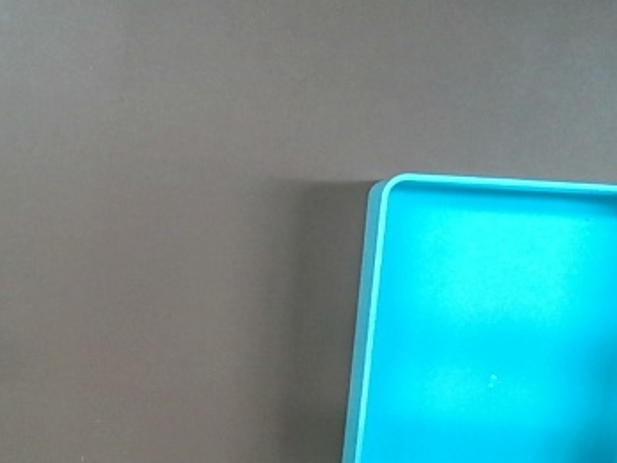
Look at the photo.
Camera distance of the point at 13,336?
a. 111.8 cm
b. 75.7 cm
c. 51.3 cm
c
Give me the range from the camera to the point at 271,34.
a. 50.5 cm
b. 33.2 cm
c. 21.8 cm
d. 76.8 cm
a
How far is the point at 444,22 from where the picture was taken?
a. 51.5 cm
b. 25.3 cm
a
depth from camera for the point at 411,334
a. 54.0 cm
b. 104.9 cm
a
